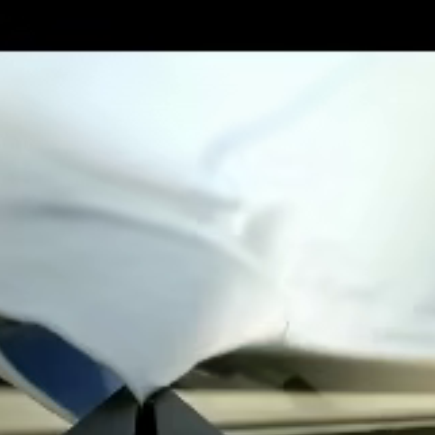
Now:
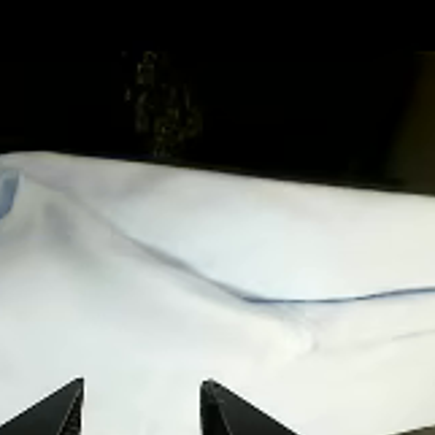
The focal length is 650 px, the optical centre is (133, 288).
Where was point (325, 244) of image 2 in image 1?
out of view
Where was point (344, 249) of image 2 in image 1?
out of view
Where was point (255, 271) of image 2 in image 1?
out of view
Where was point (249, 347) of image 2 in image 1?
out of view
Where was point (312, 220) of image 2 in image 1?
out of view
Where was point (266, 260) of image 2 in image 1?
out of view
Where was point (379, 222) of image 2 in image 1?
out of view
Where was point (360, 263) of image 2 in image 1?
out of view
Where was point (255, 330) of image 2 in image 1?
out of view
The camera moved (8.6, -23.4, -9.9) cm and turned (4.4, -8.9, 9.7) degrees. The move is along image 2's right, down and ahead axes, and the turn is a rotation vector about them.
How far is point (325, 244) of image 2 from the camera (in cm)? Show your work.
Same point in image 1: out of view, so can't triangulate
Depth by eye ~ 40.3 cm
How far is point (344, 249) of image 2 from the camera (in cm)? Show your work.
Same point in image 1: out of view, so can't triangulate
Depth by eye ~ 41.2 cm
